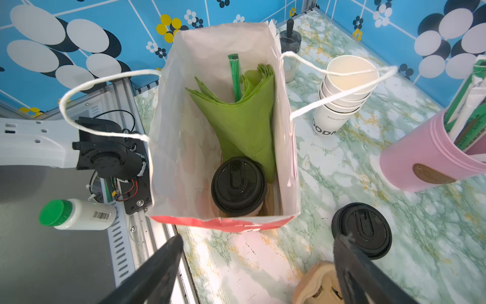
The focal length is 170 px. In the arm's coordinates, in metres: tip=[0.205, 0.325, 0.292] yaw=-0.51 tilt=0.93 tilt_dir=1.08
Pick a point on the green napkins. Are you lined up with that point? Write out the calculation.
Green napkins: at (244, 123)
Going straight down, the gripper lands at: (258, 239)
Offset right in the image ~ -0.014 m
Offset up in the image ~ 0.123 m
Image right, in the arm's axes = (cos(yaw), sin(yaw)) = (cos(-0.51), sin(-0.51)) = (0.873, -0.488)
Image up, in the arm's axes = (-sin(yaw), cos(yaw)) = (0.488, 0.873)
Move = offset right * image right + offset up * image up = -0.014 * (0.873, -0.488) + 0.123 * (0.488, 0.873) = (0.048, 0.114) m
Goal = tip + move = (0.205, 0.325) + (0.048, 0.114) = (0.253, 0.439) m
Distance to move = sqrt(0.048**2 + 0.114**2) = 0.124 m
Lined up (within 0.02 m)? 0.124 >= 0.02, so no
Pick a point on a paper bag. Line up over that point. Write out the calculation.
Paper bag: at (178, 157)
Going straight down, the gripper lands at: (258, 239)
Offset right in the image ~ -0.093 m
Offset up in the image ~ 0.084 m
Image right, in the arm's axes = (cos(yaw), sin(yaw)) = (cos(-0.51), sin(-0.51)) = (0.873, -0.488)
Image up, in the arm's axes = (-sin(yaw), cos(yaw)) = (0.488, 0.873)
Move = offset right * image right + offset up * image up = -0.093 * (0.873, -0.488) + 0.084 * (0.488, 0.873) = (-0.040, 0.119) m
Goal = tip + move = (0.205, 0.325) + (-0.040, 0.119) = (0.165, 0.444) m
Distance to move = sqrt((-0.040)**2 + 0.119**2) = 0.126 m
Lined up before moving (within 0.02 m)? 0.126 >= 0.02, so no
